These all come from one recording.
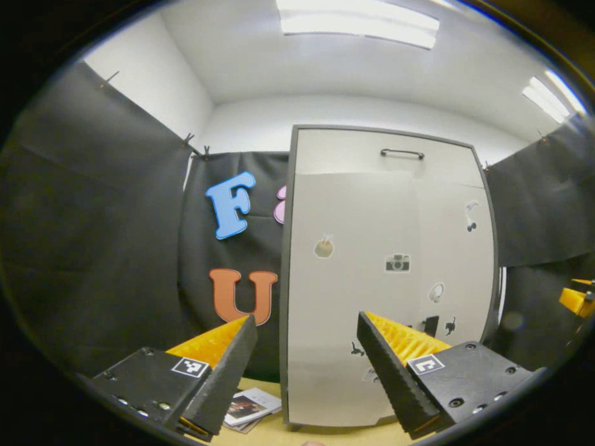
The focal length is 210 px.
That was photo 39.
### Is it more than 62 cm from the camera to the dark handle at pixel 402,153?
No

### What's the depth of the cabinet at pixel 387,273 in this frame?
36.1 cm

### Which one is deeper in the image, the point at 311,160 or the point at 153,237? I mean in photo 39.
The point at 153,237

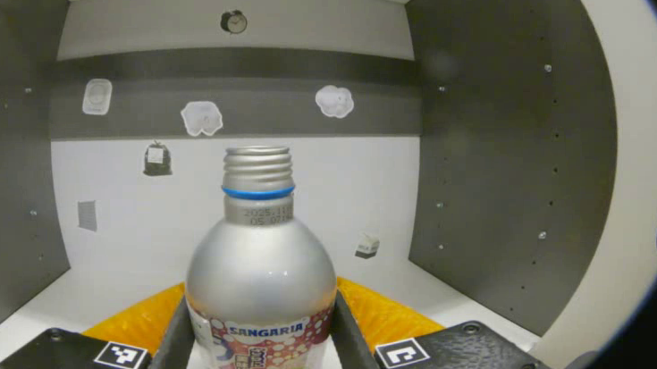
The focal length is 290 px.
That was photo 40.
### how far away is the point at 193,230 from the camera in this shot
30.4 cm

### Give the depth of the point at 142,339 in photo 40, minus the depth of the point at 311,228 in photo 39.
-32.7 cm

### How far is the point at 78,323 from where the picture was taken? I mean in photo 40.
16.8 cm

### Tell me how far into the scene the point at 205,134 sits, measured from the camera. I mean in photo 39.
170.2 cm

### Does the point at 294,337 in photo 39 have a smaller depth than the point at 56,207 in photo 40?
No

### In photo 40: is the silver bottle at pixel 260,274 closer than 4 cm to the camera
No

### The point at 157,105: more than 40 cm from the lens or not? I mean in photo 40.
No

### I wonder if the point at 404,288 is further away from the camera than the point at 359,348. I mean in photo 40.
Yes

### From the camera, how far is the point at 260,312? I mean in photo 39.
83.5 cm

